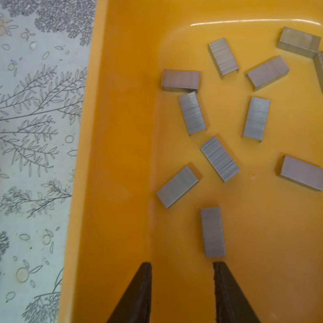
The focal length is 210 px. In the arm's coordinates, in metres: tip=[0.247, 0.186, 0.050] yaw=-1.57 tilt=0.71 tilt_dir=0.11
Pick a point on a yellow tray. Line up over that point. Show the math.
Yellow tray: at (114, 104)
Going straight down, the gripper lands at: (186, 257)
Gap right in the picture ≈ -0.029 m
Gap up in the picture ≈ 0.073 m
Picture right, in the arm's axes = (cos(yaw), sin(yaw)) = (cos(-1.57), sin(-1.57)) = (0.001, -1.000)
Picture up, in the arm's axes = (-sin(yaw), cos(yaw)) = (1.000, 0.001)
Move = gap right × picture right + gap up × picture up = -0.029 × (0.001, -1.000) + 0.073 × (1.000, 0.001) = (0.073, 0.029) m
Target = tip + move = (0.247, 0.186) + (0.073, 0.029) = (0.320, 0.215) m
Distance to move = √(0.073² + 0.029²) = 0.079 m
Lined up before the move (within 0.02 m)? 0.079 ≥ 0.02, so no
